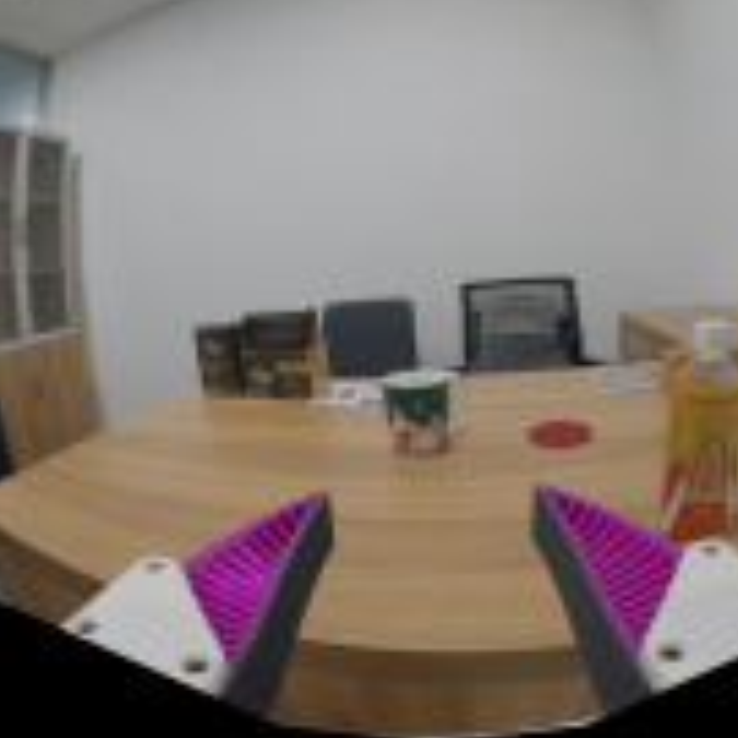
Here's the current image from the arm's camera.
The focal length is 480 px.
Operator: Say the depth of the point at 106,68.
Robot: 2.05 metres
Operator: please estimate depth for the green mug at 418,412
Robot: 0.59 metres
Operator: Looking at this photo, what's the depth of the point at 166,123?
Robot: 2.04 metres
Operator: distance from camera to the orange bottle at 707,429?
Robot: 0.29 metres
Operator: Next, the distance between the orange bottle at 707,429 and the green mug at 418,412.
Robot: 0.35 metres
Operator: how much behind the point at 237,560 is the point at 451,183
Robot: 1.75 metres
